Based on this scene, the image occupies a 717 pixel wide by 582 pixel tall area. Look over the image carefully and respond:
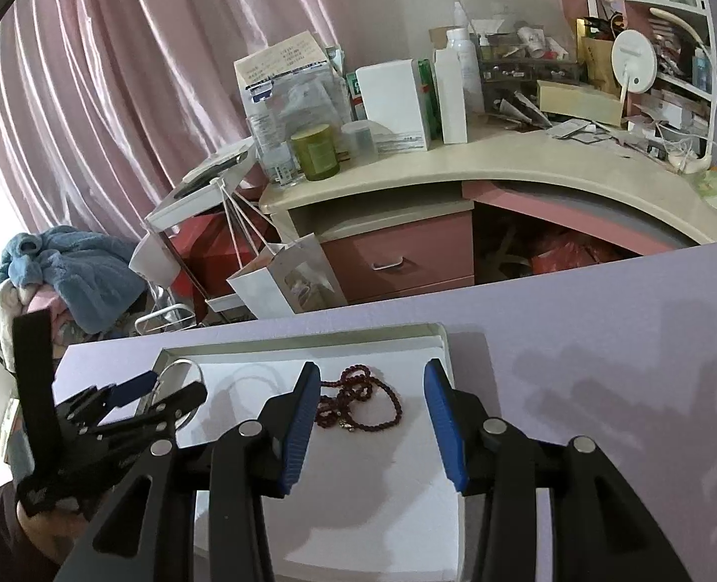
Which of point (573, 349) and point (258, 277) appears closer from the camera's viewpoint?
point (573, 349)

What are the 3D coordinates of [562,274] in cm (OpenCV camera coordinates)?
(19.3, -1.6, 24.7)

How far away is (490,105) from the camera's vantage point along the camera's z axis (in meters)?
0.605

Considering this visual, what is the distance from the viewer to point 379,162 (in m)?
0.560

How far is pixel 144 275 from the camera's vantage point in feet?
1.739

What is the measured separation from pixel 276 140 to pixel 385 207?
25.1 cm

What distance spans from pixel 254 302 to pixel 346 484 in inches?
18.66

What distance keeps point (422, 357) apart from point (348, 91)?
0.540m

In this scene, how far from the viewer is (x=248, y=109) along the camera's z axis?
1.840 ft

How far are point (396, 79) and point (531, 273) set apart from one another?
630 millimetres

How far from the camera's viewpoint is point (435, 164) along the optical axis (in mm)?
506

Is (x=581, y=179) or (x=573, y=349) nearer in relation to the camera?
(x=573, y=349)

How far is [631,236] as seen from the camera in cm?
34.5

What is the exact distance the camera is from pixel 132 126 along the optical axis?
0.645 metres

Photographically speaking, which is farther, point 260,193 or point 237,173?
point 260,193

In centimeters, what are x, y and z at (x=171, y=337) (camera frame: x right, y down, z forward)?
(-24.5, 6.0, 34.8)

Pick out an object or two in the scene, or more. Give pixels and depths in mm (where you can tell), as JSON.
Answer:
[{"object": "white tray", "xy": [439, 337], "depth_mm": 226}, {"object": "dark red bead strand", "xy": [359, 405]}, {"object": "purple table", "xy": [599, 347], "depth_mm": 187}]

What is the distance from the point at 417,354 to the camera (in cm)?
23.1
